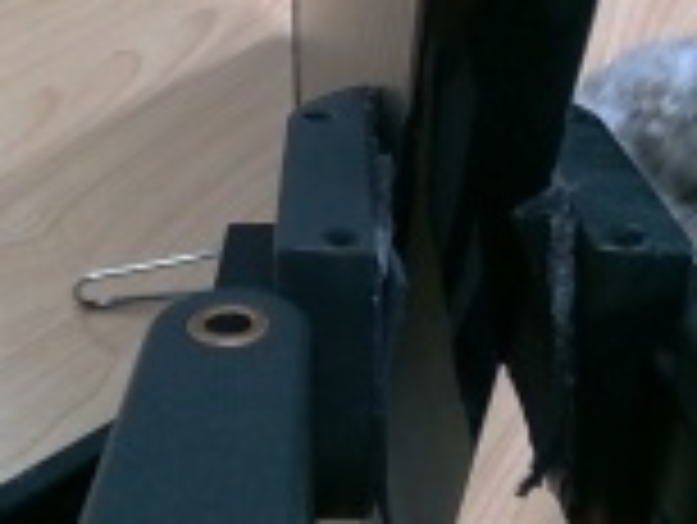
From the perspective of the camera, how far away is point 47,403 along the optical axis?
11.01 inches

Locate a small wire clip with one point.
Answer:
(134,280)

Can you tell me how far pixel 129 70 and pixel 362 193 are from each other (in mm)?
305

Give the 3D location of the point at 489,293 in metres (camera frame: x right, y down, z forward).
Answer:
(0.013, 0.003, 0.093)

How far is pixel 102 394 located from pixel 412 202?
0.714 feet

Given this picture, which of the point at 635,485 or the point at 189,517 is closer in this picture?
the point at 189,517

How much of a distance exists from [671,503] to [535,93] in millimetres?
34

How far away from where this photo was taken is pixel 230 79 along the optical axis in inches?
15.48

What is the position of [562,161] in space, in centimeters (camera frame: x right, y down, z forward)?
(2.0, -1.0, 9.3)

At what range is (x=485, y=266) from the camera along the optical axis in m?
0.09

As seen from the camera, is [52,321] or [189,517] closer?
[189,517]

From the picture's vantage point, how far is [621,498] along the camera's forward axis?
0.09 metres

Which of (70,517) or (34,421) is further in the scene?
(34,421)

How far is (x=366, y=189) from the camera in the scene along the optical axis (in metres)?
0.09

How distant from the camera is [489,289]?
0.304ft

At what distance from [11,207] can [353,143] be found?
24.2 centimetres

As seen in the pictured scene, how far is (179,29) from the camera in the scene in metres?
0.40

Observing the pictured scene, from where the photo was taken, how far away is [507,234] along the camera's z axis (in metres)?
0.09
